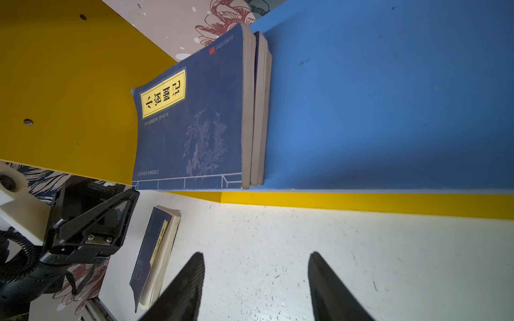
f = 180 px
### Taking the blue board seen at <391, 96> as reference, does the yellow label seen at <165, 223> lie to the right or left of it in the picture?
left

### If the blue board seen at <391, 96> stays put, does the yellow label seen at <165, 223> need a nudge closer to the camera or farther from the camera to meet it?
closer

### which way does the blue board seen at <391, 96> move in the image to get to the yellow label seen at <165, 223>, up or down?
down

